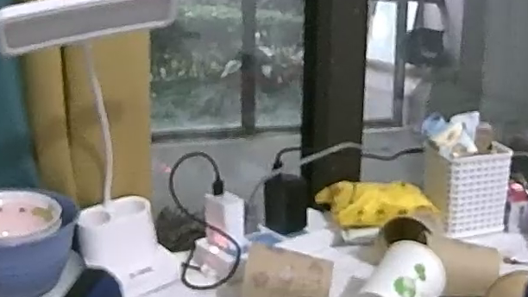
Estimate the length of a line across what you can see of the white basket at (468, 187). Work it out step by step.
True size: about 11.6 cm
Edge pixels: (424, 189), (507, 189)
Size in pixels = 507 - 424 = 83 px
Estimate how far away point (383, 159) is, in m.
0.810
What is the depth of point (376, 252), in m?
0.603
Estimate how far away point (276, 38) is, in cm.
76.4
